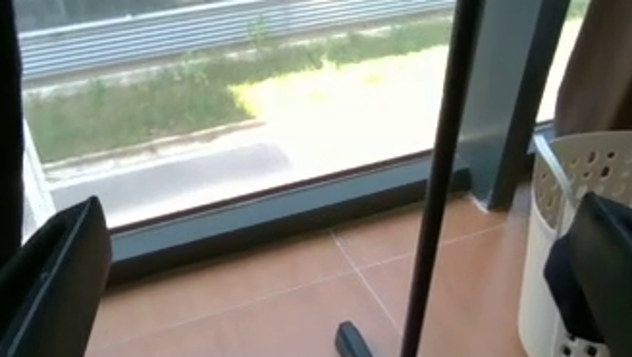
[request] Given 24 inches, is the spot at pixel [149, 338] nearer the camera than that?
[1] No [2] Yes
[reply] 1
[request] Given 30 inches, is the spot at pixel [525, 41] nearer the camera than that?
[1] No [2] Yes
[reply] 1
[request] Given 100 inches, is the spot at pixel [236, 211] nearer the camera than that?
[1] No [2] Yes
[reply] 2
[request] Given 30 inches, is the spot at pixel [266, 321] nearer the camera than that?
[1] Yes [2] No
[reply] 2
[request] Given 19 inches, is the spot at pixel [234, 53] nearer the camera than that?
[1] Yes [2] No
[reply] 2
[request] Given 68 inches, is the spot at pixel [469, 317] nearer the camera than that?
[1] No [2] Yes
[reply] 2
